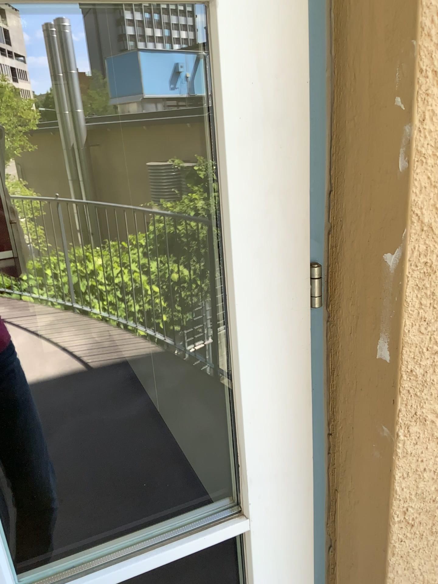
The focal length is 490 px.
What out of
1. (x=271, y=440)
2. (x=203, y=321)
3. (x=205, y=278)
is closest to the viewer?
(x=271, y=440)

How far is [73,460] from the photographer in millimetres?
2426

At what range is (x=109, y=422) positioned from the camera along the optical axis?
2.70 metres

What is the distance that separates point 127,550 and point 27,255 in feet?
2.85

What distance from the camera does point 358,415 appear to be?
0.75 metres

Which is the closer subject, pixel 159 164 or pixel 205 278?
pixel 205 278

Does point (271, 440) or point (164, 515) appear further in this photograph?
point (164, 515)

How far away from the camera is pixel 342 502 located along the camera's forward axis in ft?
2.77

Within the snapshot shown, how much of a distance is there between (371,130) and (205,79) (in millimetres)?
225

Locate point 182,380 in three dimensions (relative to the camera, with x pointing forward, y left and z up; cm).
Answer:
(210, 15, -41)

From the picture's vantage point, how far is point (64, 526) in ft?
6.57

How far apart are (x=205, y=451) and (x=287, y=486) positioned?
4.33ft

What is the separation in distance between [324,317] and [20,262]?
3.10ft

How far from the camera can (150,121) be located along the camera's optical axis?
1.80m

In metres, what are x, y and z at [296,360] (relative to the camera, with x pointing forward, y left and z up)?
(0.76, -0.12, -0.12)

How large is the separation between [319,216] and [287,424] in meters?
0.34

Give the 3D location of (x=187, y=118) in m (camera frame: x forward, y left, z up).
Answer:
(1.57, 0.10, 0.54)

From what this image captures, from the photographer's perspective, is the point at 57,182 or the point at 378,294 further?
the point at 57,182

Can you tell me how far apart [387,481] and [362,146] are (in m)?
0.48

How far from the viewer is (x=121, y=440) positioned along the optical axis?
2.54 meters

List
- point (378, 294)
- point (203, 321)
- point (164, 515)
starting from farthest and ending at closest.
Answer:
point (203, 321) > point (164, 515) > point (378, 294)

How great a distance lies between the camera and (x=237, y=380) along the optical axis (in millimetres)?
733

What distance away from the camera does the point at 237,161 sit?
0.63 m
